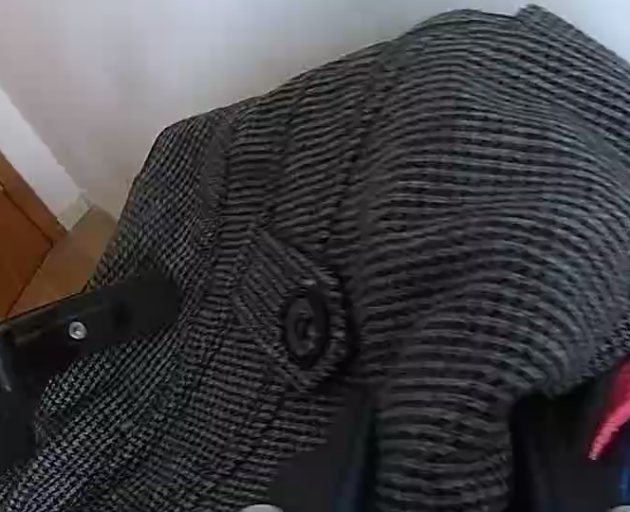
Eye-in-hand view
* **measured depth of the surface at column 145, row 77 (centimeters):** 45.2
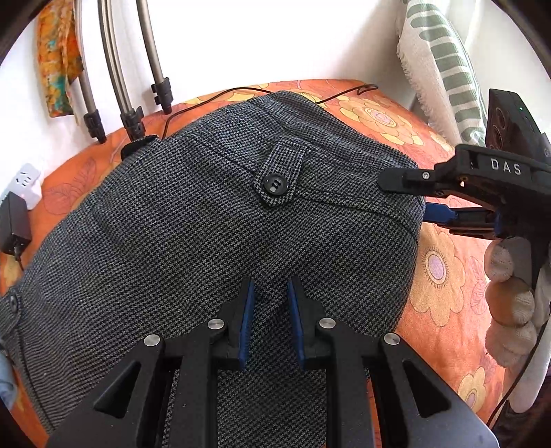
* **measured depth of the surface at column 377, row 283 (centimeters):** 10.9
